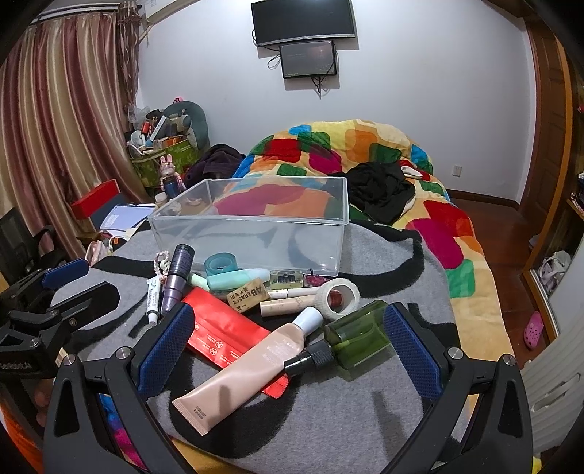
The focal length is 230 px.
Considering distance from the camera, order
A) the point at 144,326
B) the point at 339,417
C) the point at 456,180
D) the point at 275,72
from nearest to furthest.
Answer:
the point at 339,417, the point at 144,326, the point at 275,72, the point at 456,180

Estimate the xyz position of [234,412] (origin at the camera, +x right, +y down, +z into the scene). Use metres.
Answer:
(-0.039, 0.127, 0.129)

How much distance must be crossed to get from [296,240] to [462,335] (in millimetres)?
353

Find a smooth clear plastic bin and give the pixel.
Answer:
(252,233)

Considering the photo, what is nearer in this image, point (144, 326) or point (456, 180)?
point (144, 326)

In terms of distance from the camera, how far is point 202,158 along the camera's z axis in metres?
1.095

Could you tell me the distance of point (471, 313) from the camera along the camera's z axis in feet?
1.036

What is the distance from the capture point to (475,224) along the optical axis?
127.4 centimetres

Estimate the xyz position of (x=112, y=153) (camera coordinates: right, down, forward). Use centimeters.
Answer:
(-145.9, -74.0, 135.7)

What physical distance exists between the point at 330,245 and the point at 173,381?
7.98 inches

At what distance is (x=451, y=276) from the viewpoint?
1.294ft

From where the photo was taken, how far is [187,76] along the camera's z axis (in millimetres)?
1473

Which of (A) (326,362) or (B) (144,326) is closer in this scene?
(A) (326,362)

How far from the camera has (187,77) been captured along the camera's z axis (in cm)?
147.3

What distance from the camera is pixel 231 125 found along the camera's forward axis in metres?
1.726

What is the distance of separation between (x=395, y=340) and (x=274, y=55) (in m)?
1.912

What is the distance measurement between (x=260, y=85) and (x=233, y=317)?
1.840m

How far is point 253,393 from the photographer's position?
0.455 feet
